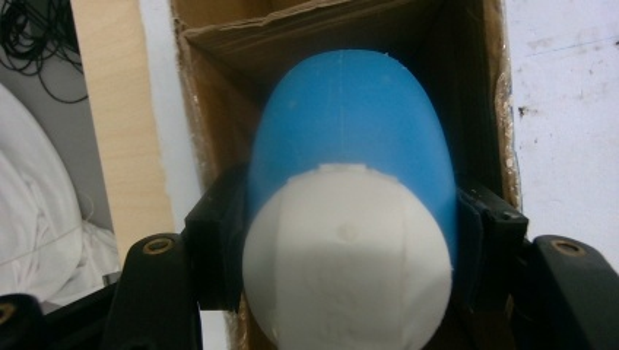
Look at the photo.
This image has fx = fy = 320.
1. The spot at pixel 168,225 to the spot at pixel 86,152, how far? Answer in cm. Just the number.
101.7
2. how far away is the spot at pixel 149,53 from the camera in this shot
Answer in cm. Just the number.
29.5
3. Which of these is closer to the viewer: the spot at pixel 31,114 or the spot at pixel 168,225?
spot at pixel 168,225
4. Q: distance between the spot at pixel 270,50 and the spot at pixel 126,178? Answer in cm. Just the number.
27.3
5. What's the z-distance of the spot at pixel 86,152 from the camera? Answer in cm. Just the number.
109.5
